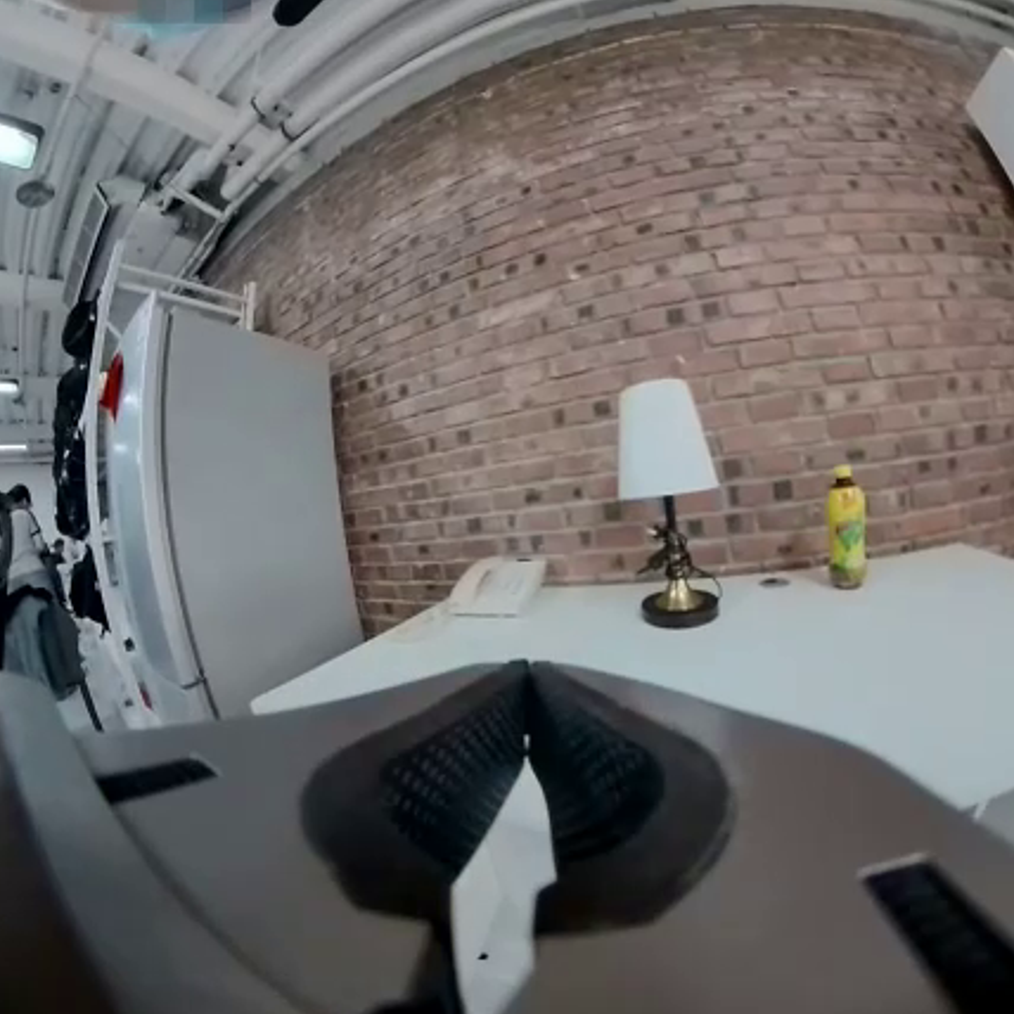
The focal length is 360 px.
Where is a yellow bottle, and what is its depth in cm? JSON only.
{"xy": [844, 503], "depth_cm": 48.4}
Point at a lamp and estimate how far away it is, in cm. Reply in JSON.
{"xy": [664, 456], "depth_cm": 50.2}
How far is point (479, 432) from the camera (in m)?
0.899
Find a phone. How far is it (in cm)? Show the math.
Position in the image: (496, 586)
Edges: (453, 587), (536, 587)
Span in the image = 536 - 453 = 83 px
Physical span ≈ 17.7 cm
Distance = focal length · physical span / span in the image = 360 · 17.7 / 83 = 76.8 cm
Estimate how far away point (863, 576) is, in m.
0.476
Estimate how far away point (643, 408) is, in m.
0.527
